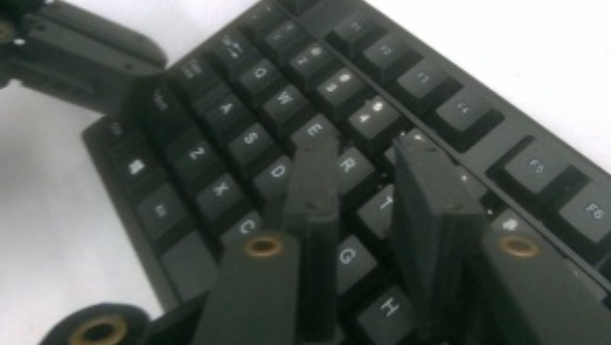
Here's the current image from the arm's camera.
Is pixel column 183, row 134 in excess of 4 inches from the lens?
Yes

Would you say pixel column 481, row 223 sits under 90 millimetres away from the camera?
Yes

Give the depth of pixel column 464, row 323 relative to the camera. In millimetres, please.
Looks like 79 millimetres.

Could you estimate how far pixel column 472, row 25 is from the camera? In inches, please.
7.3 inches or so.

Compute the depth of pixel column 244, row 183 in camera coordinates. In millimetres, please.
It's 159 millimetres away.

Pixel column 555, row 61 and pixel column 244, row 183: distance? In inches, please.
The distance is about 5.0 inches.

